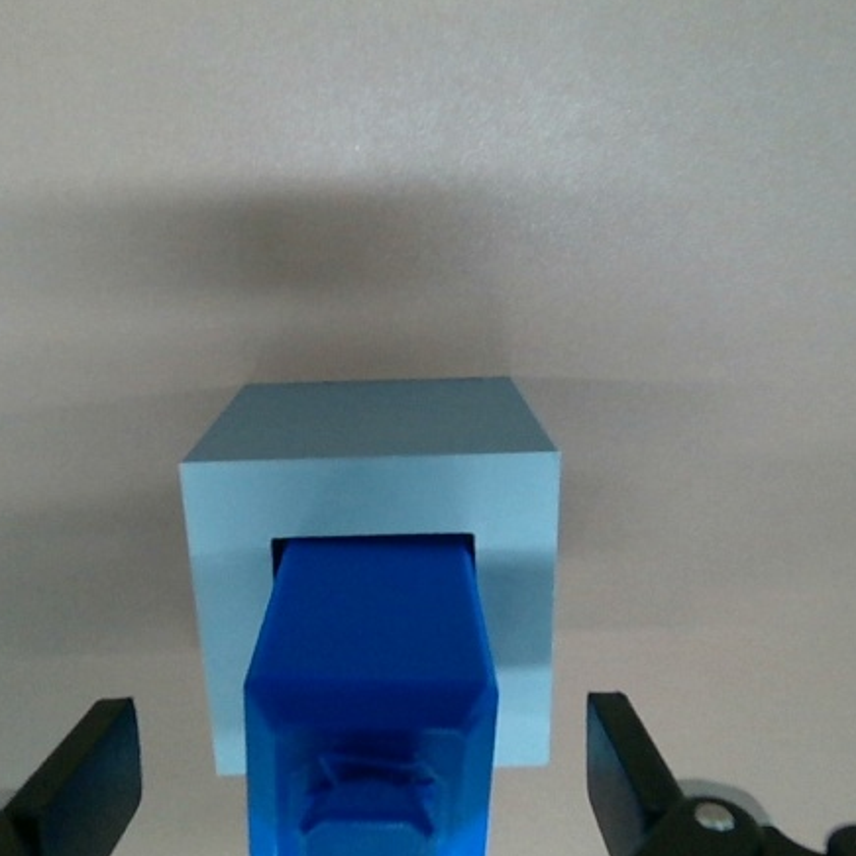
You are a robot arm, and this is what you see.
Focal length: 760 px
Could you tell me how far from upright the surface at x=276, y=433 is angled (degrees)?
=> 1 degree.
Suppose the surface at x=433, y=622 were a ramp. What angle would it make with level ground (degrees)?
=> 86 degrees.
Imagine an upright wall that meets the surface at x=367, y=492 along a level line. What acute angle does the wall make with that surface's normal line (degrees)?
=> 4 degrees.
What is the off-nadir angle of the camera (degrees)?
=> 16 degrees.
